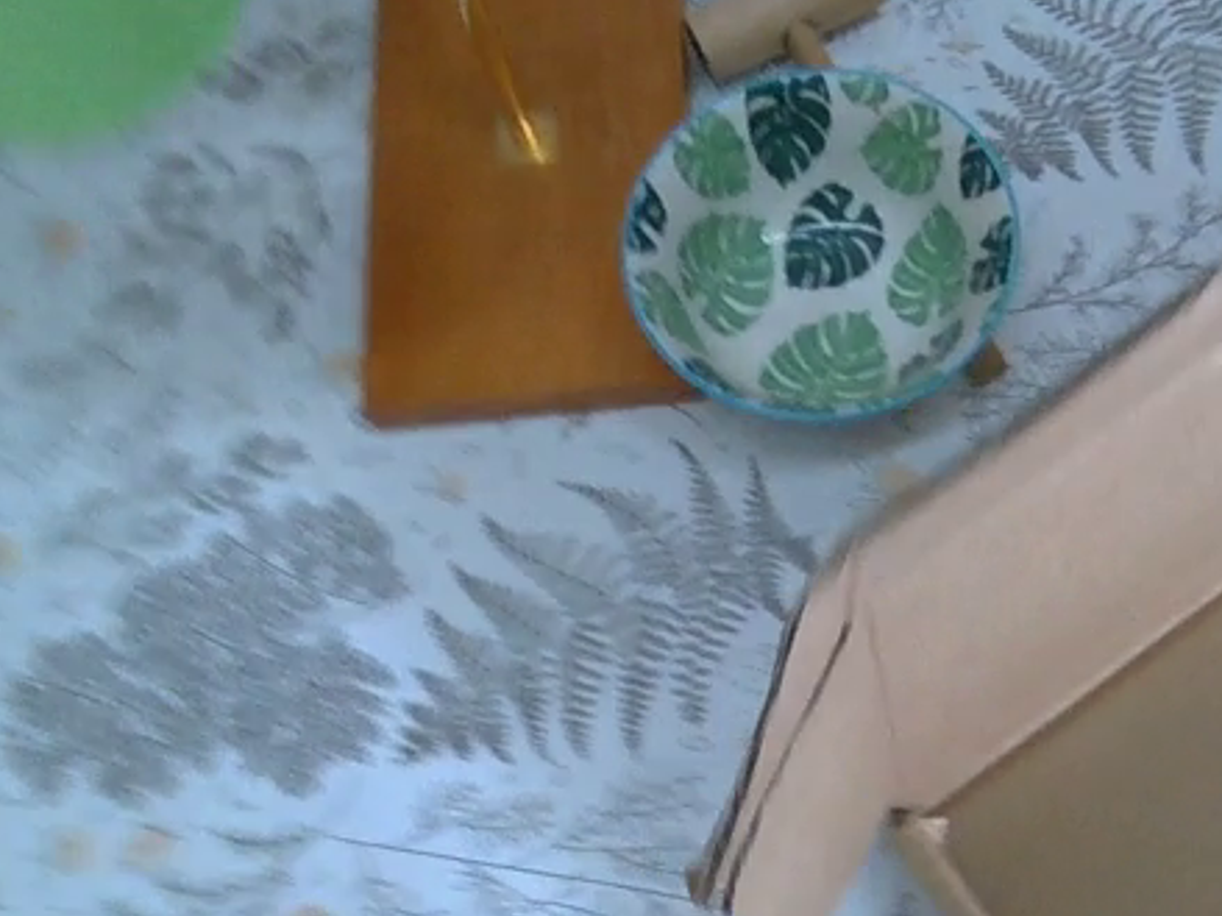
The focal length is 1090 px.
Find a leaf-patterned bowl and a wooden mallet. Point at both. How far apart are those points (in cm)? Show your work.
Leaf-patterned bowl: pixel (825, 224), depth ~ 38.2 cm
Wooden mallet: pixel (780, 15), depth ~ 39.5 cm
Gap in the image plane ~ 8.3 cm
Depth gap = 39.5 - 38.2 = 1.3 cm
Total distance = sqrt(gap in the image plane**2 + depth gap**2) = sqrt(8.3**2 + 1.3**2) = 8.4 cm
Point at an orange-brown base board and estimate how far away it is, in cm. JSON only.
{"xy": [496, 293], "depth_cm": 38.5}
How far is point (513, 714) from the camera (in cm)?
36.6
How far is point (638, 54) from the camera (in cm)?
40.2
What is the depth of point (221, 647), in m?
0.383
